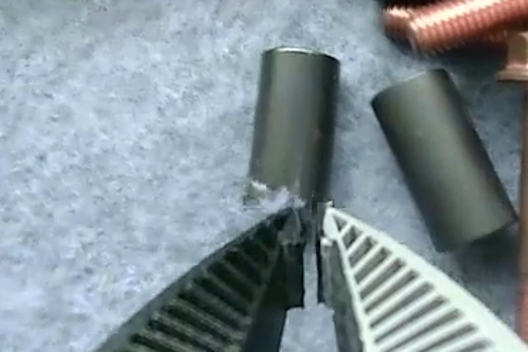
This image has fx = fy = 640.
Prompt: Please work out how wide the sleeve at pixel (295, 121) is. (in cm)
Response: 1.7 centimeters

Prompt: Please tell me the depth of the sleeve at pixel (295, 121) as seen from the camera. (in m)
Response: 0.132 meters

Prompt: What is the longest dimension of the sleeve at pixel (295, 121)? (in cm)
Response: 2.9 centimeters

